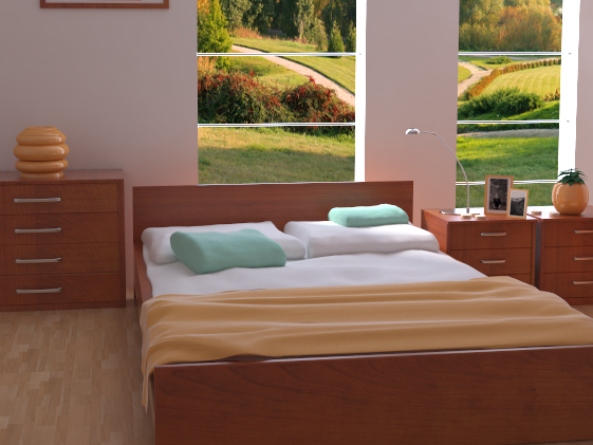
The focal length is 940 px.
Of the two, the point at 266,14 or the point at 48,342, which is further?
the point at 266,14

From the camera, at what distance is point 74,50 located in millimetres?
4624

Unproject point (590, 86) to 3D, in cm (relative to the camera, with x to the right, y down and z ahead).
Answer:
(161, -75, 521)

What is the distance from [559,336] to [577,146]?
250cm

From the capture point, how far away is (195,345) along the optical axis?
2.81m

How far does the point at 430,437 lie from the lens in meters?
2.90

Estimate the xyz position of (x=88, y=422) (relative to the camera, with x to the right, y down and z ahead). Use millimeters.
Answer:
(-677, 648, 3065)

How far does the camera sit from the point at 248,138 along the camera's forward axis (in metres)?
6.99

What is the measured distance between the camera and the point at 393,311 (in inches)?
126

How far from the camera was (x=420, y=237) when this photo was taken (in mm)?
4300

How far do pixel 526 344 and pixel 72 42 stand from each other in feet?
9.12

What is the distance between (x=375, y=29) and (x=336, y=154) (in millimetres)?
2259

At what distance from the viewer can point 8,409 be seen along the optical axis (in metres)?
3.16

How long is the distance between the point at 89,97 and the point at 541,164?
3.76m

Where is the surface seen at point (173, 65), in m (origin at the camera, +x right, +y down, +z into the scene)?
(-0.63, -0.81, 4.74)

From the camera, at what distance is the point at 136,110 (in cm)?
474

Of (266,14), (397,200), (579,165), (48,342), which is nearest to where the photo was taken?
(48,342)

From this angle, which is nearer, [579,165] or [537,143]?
[579,165]

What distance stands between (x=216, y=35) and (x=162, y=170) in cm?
228

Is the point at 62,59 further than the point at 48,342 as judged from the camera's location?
Yes

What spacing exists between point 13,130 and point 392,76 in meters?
1.99

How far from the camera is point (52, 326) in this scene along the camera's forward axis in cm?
415

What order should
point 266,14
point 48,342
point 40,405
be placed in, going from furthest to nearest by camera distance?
point 266,14
point 48,342
point 40,405
